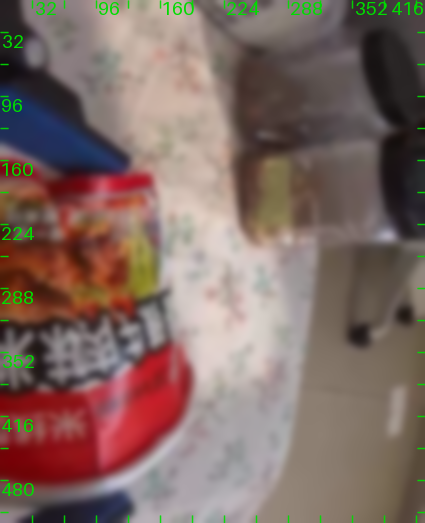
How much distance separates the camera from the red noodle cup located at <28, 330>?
0.091 metres from the camera.
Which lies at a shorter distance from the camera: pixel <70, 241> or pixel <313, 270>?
Pixel <70, 241>, by the look of it.
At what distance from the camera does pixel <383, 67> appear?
Roughly 0.301 metres.
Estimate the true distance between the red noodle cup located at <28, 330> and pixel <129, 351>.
It's about 0.027 metres.
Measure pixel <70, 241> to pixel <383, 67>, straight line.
Just about 0.300 metres.
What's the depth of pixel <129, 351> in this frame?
That's 0.107 metres.
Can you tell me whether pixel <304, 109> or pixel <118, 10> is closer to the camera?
Pixel <118, 10>.
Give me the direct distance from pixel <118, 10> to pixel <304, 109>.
I get 0.180 metres.
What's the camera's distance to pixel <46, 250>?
Roughly 0.098 metres.
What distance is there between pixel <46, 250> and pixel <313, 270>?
About 0.415 metres.
